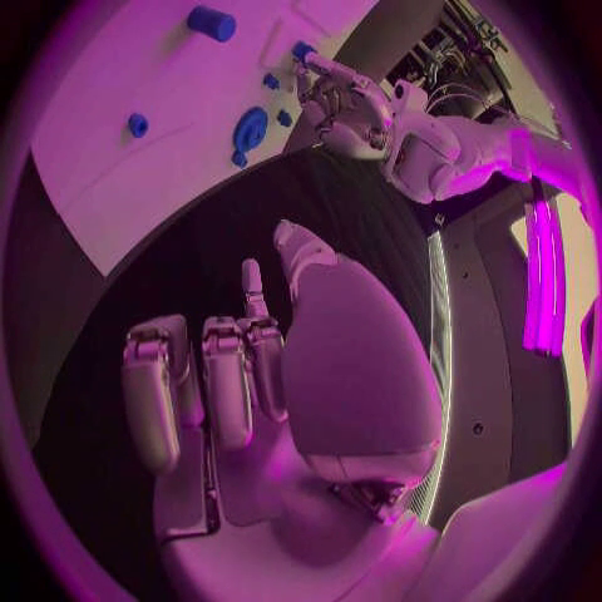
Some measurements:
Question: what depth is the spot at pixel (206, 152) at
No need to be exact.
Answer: ~17 centimetres

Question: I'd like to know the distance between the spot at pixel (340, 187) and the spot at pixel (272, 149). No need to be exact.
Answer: ~92 centimetres

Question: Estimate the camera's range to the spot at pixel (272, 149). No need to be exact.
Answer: ~31 centimetres

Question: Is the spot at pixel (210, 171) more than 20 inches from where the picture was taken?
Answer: no

